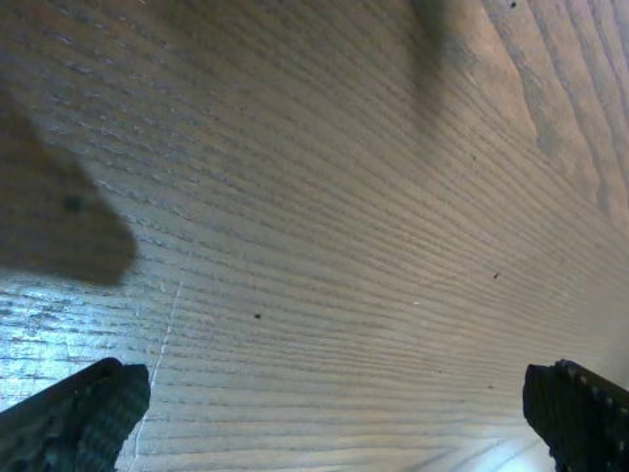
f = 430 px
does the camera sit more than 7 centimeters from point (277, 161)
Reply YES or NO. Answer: YES.
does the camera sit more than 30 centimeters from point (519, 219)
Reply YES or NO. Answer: NO.
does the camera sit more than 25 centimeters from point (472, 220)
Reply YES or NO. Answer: NO.
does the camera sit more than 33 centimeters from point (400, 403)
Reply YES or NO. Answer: NO.
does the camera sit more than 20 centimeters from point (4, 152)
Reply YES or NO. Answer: NO.
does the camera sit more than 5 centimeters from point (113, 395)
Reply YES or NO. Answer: YES.
